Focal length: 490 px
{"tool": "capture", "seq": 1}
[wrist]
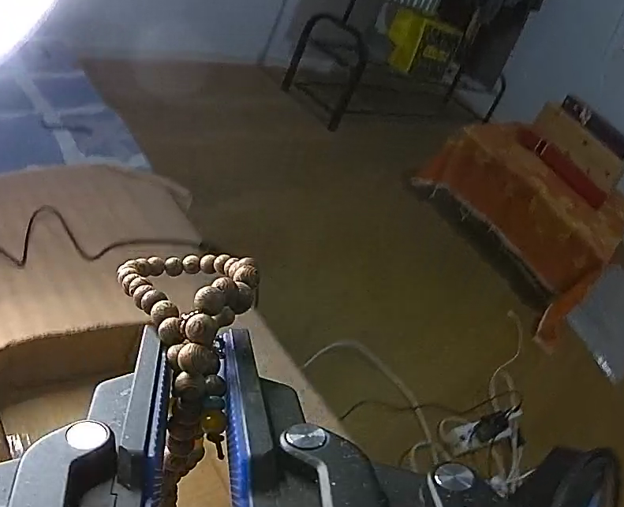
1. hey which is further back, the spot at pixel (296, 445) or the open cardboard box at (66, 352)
open cardboard box at (66, 352)
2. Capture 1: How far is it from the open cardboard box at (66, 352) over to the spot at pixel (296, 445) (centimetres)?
31.2
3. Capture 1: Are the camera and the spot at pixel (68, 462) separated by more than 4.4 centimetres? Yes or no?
Yes
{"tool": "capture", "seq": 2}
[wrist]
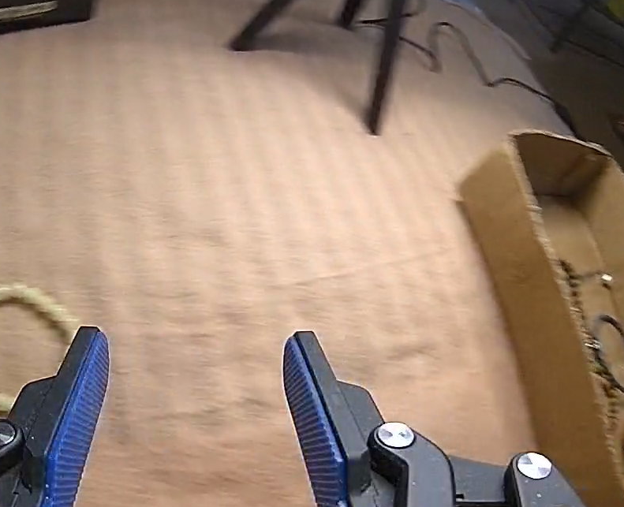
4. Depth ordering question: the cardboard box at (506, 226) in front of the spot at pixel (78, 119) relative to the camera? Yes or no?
No
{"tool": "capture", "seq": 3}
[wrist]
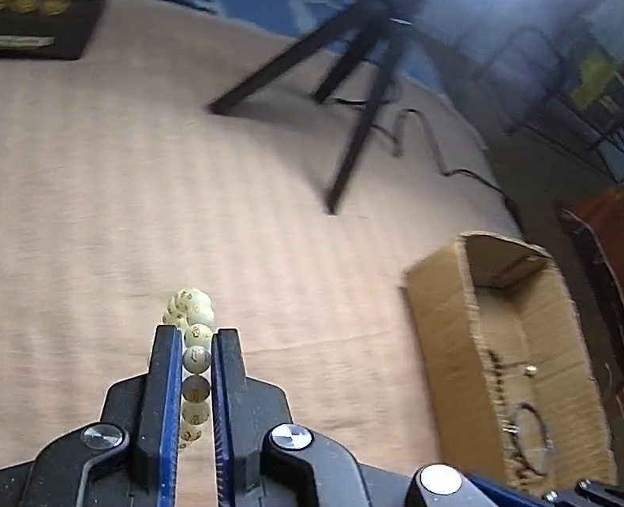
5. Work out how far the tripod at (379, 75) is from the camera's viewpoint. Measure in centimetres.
32.9
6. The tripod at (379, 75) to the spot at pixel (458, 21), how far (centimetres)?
191.9
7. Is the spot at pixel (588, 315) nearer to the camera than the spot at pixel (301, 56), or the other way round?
spot at pixel (301, 56)
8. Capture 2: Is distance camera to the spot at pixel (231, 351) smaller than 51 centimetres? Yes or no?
Yes
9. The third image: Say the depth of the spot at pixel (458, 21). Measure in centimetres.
191.6
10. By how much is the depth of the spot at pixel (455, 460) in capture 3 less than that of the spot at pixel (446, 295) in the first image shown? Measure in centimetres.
101.6
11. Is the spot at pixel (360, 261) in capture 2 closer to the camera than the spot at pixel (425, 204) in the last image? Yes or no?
Yes
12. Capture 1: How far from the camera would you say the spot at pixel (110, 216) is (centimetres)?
52.5
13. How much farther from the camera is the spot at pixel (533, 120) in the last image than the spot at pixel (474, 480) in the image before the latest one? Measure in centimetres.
197.1
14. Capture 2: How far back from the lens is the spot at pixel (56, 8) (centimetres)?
26.8
